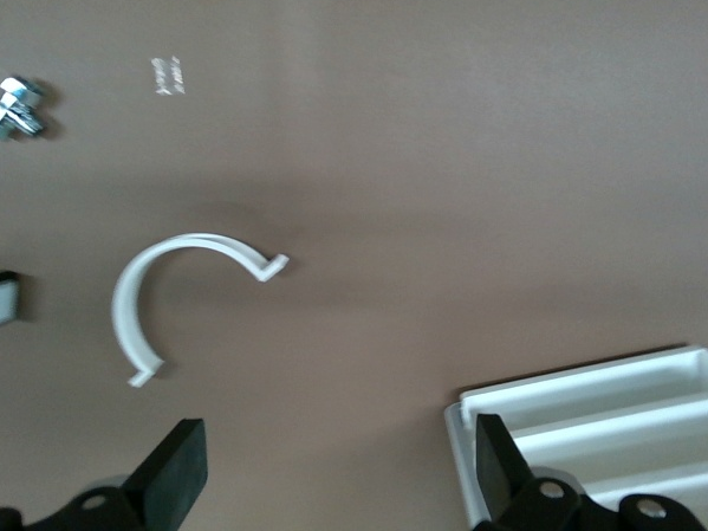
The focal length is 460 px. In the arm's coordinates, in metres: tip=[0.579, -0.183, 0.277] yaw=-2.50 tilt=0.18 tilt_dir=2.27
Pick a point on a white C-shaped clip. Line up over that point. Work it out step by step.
White C-shaped clip: pixel (127, 306)
Spot straight below the gripper: (357, 237)
Offset right in the image: about -0.224 m
Offset up in the image: about -0.060 m
Image right, in the arm's axes = (cos(yaw), sin(yaw)) = (cos(-2.50), sin(-2.50)) = (-0.801, -0.598)
Image up, in the arm's axes = (-sin(yaw), cos(yaw)) = (0.598, -0.801)
Move = offset right * image right + offset up * image up = -0.224 * (-0.801, -0.598) + (-0.060) * (0.598, -0.801) = (0.144, 0.182) m
Goal = tip + move = (0.579, -0.183) + (0.144, 0.182) = (0.723, -0.001) m
Length of the move = sqrt(0.144^2 + 0.182^2) = 0.232 m
Already lined up (within 0.02 m)? 0.232 >= 0.02, so no
